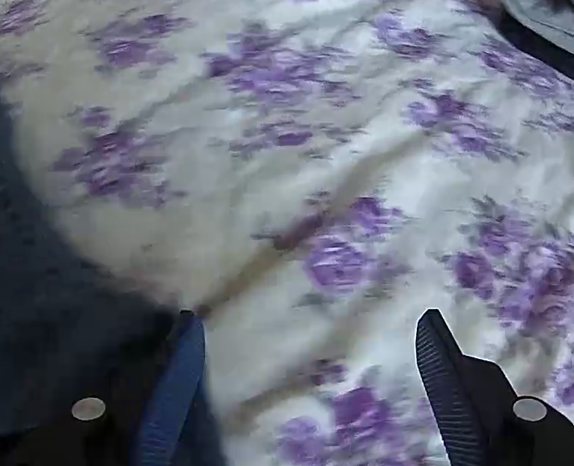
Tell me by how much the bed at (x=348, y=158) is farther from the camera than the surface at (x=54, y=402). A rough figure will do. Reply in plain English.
Seen from the camera, the bed at (x=348, y=158) lies further off than the surface at (x=54, y=402) by about 8 cm.
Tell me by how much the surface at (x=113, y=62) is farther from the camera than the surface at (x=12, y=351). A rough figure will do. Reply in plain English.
Seen from the camera, the surface at (x=113, y=62) lies further off than the surface at (x=12, y=351) by about 9 cm.
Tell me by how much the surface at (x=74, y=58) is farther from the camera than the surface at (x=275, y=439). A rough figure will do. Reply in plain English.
Seen from the camera, the surface at (x=74, y=58) lies further off than the surface at (x=275, y=439) by about 7 cm.
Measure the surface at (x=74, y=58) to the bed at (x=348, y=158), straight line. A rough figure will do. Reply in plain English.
Between the surface at (x=74, y=58) and the bed at (x=348, y=158), the distance is 14 cm.
